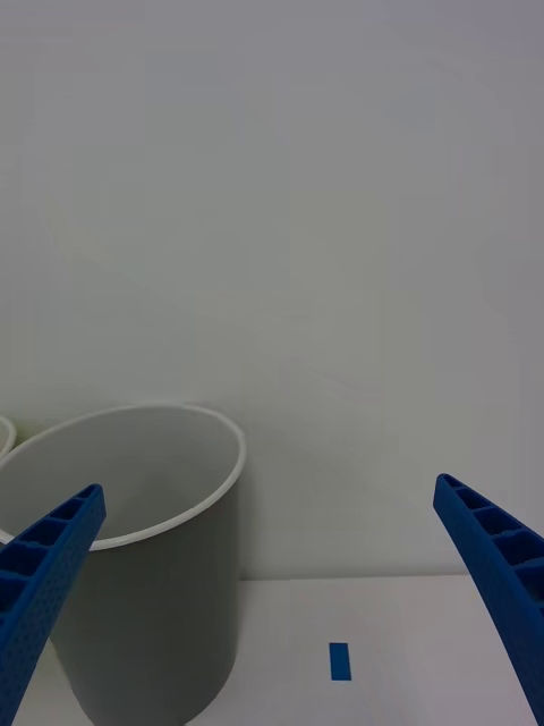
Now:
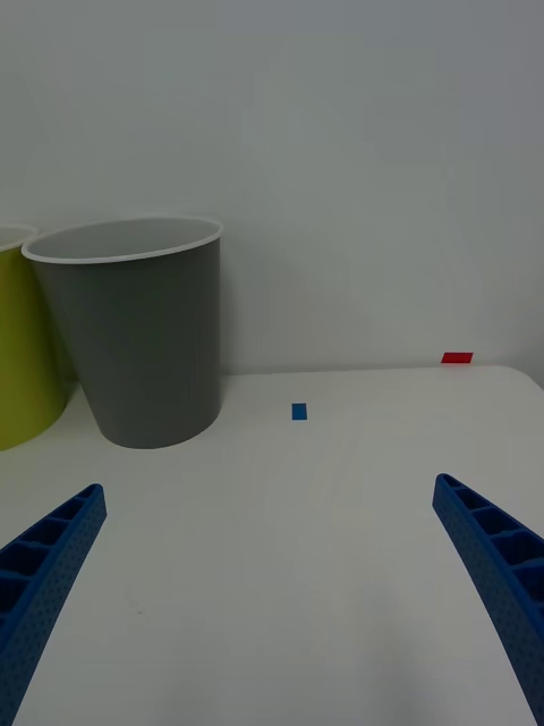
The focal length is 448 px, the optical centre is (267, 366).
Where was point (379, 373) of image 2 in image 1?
[435, 585]
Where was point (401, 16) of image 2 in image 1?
[465, 195]
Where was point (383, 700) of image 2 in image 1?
out of view
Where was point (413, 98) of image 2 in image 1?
[479, 280]
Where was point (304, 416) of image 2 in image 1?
[347, 674]
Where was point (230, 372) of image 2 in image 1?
[250, 577]
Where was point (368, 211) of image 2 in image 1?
[423, 402]
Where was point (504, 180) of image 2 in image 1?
out of view
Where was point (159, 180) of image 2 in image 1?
[167, 368]
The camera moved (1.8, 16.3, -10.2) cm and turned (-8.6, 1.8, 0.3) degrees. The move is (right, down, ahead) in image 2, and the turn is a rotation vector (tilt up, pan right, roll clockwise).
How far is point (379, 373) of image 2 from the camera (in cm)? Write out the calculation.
Same point in image 1: (435, 585)
Lens distortion: small
Without the rotation = (435, 585) rotated by (8.6, -1.8, -0.3) degrees = (411, 504)
Shift in y = 504 - 373 = 131 px
Pixels from centre = 504 - 366 = 138 px
Depth = (focal length * move down - pixels from centre * move ahead) / shift = (448 * 16.3 - 138 * (-10.2)) / 131 = (7302.4 - (-1407.6)) / 131 = 8710 / 131 = 66.5 cm
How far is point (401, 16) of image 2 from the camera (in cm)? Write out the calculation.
Same point in image 1: (465, 195)
Lens distortion: too large to triangulate
Estimated depth ≈ 46.3 cm
